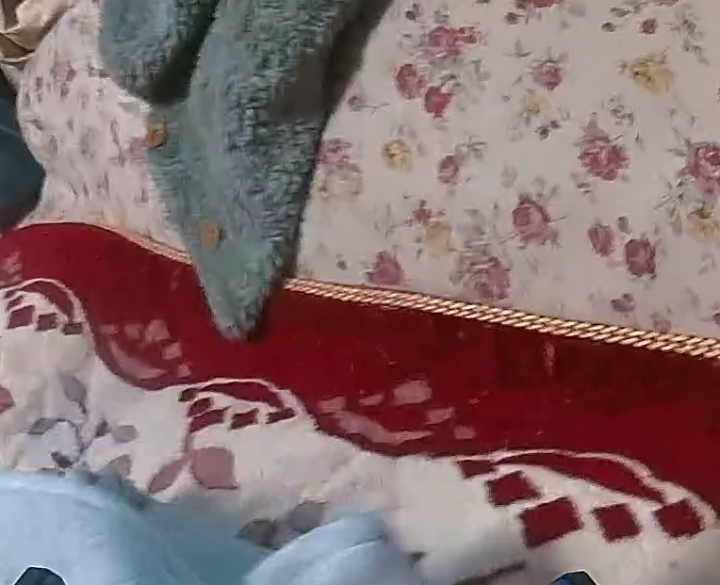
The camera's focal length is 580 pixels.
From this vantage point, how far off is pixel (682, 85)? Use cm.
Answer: Maybe 27.0 cm.
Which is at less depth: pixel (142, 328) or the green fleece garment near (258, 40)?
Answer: The green fleece garment near (258, 40) is the nearer one.
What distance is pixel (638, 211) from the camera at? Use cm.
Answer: Pixel (638, 211) sits about 29.4 cm away.
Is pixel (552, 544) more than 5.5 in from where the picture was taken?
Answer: Yes
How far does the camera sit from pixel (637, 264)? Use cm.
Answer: It's 29.9 cm away.
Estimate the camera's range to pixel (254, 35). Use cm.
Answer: I'd estimate 38.1 cm.
